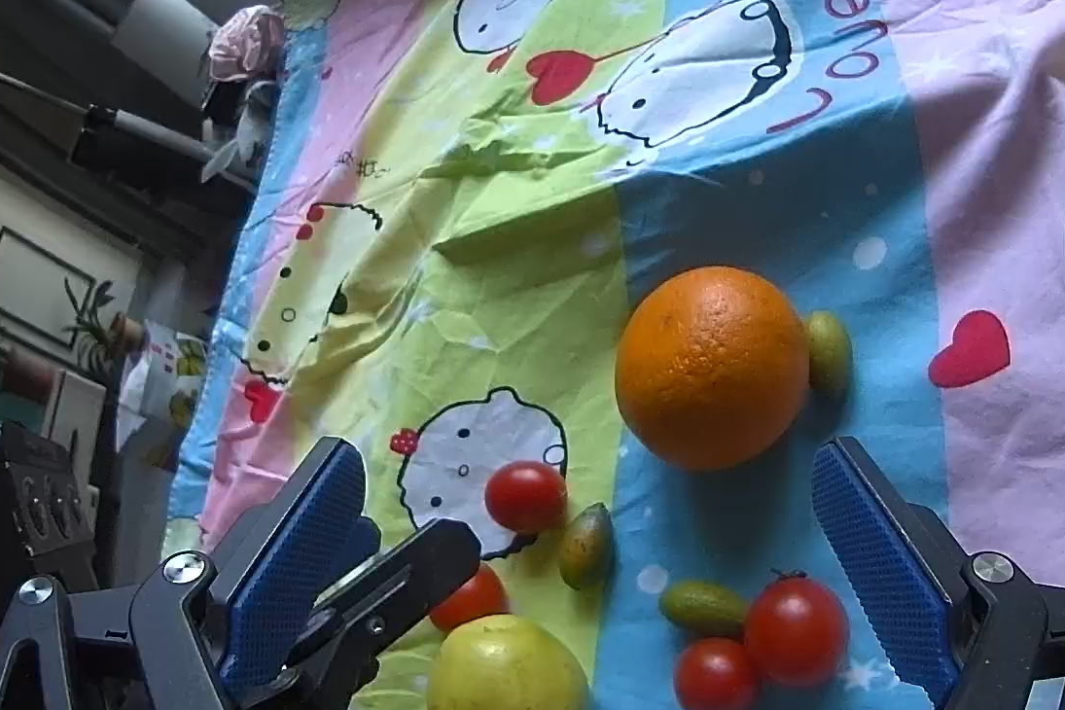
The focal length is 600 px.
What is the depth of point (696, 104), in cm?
25.3
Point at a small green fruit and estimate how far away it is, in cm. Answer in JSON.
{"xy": [586, 539], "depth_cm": 19.2}
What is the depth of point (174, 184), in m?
1.141
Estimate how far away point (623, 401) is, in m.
0.180
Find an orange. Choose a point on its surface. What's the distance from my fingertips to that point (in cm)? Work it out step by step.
Where the fingertips would meet: at (595, 441), depth ~ 12.9 cm
Orange: at (711, 350), depth ~ 16.1 cm
Forward = object depth - fingertip depth = 16.1 - 12.9 = 3.2 cm
Right of the fingertips ~ 3.2 cm
Down from the fingertips ~ -1.6 cm
Total distance = sqrt(forward**2 + right**2 + down**2) = sqrt(3.2**2 + 3.2**2 + (-1.6)**2) = 4.8 cm
